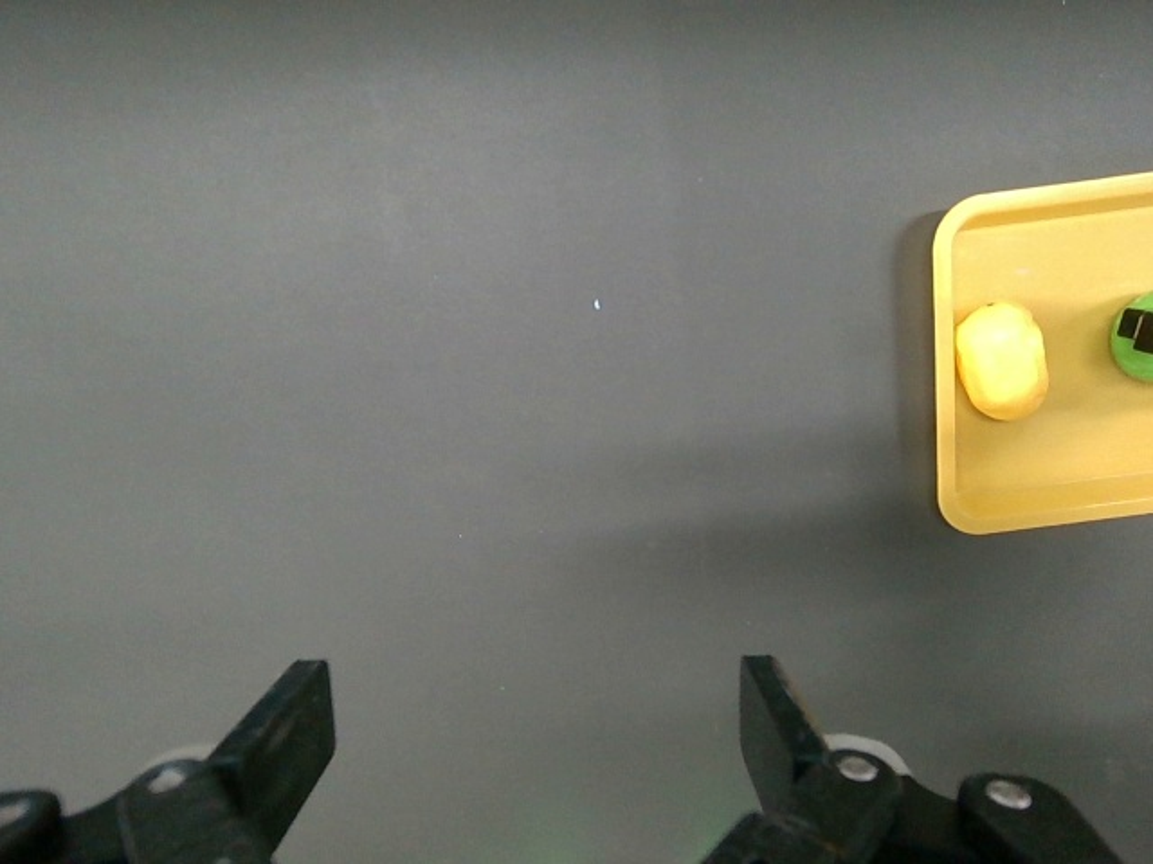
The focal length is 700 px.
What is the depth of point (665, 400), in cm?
56.4
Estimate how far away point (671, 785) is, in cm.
64.0
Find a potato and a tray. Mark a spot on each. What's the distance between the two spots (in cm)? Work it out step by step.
Potato: pixel (1002, 369), depth ~ 50.8 cm
Tray: pixel (1063, 251), depth ~ 53.7 cm
Gap across the image ~ 11.6 cm
Depth gap = 53.7 - 50.8 = 2.9 cm
Straight-line distance = sqrt(gap across the image**2 + depth gap**2) = sqrt(11.6**2 + 2.9**2) = 12.0 cm
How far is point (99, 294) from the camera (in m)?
0.542
